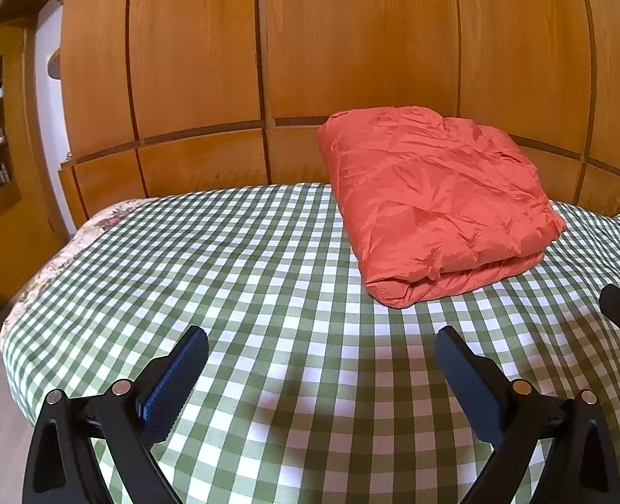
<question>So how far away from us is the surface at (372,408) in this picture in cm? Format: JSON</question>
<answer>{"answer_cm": 18.5}</answer>
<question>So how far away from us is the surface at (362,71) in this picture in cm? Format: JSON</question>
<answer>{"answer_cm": 44.4}</answer>
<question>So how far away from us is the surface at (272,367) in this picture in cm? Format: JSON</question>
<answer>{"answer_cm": 22.4}</answer>
